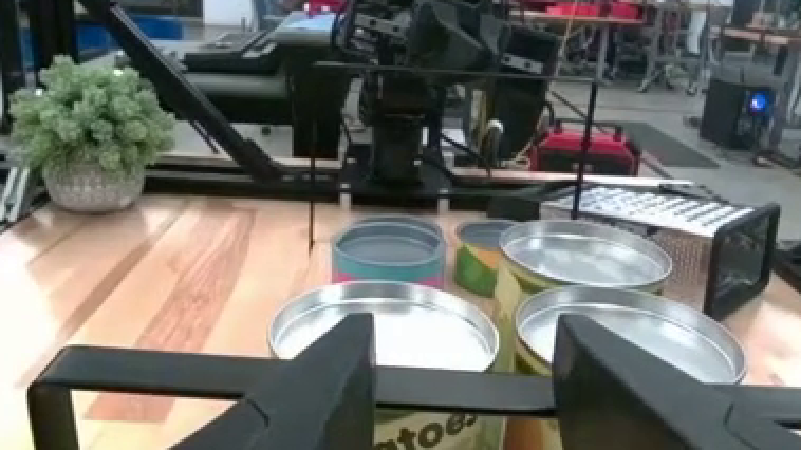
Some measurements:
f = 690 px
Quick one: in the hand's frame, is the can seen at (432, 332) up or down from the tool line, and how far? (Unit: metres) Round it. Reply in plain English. It's 0.05 m down in the gripper's frame.
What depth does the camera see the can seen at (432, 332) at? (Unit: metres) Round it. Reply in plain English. 0.21 m, roughly.
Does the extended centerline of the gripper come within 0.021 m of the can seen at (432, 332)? No.
